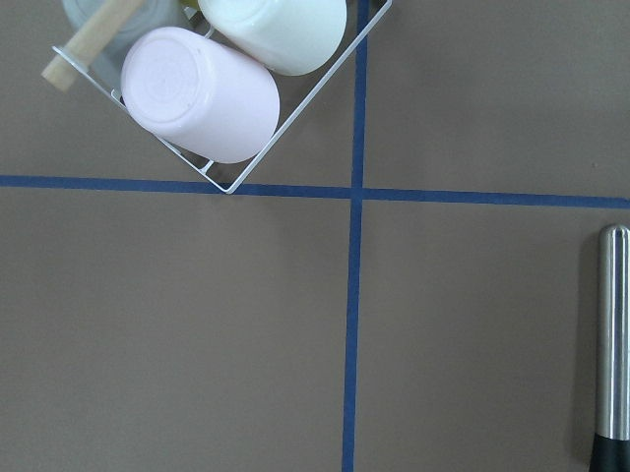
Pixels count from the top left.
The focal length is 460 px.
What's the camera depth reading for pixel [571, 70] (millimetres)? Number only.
402

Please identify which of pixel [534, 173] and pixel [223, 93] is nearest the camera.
pixel [223, 93]

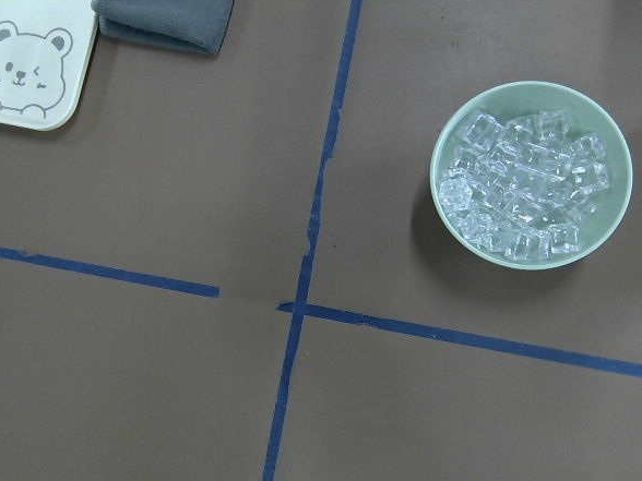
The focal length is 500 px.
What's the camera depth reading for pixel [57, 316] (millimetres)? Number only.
458

